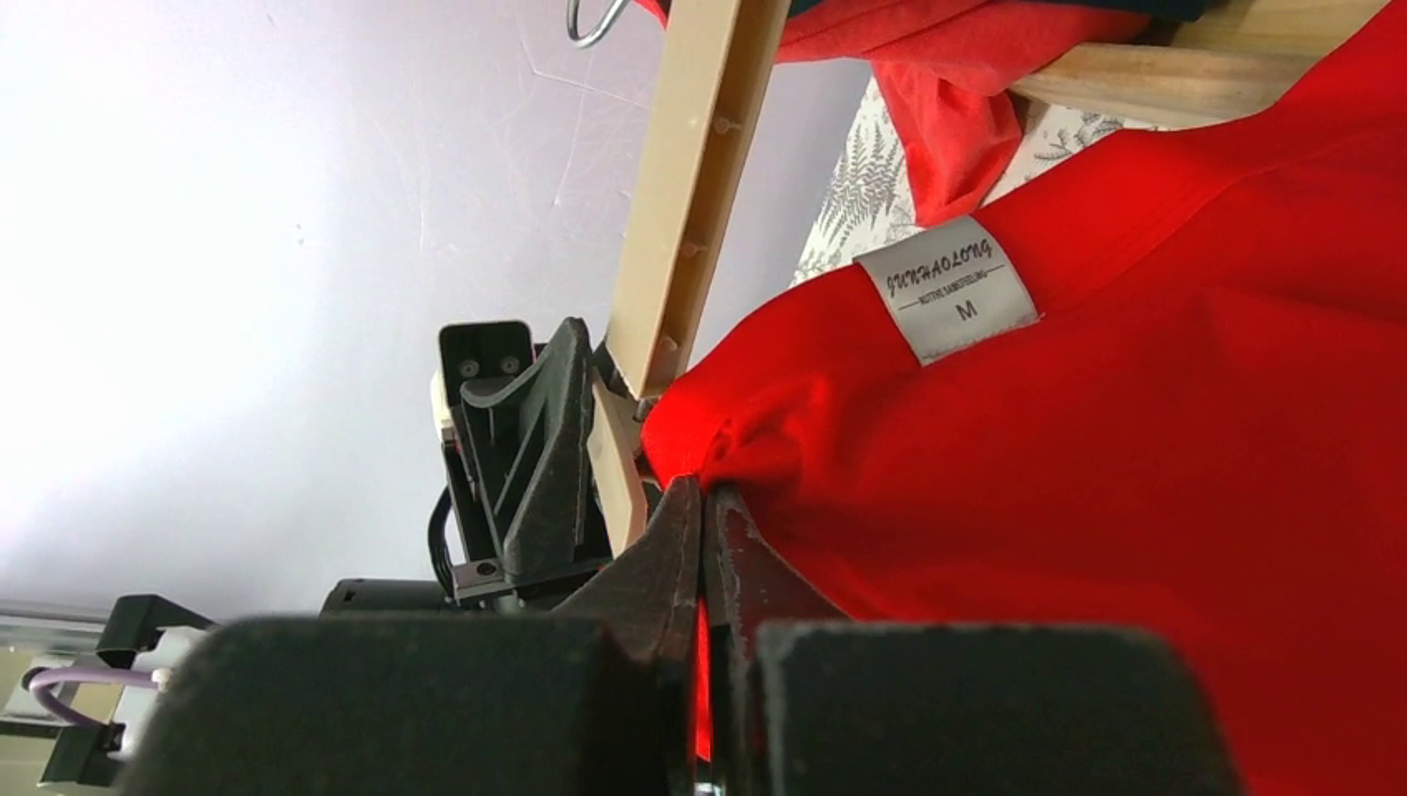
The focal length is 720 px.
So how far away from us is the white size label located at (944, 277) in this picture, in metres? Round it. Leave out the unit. 0.17
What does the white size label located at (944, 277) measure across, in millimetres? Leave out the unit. 31
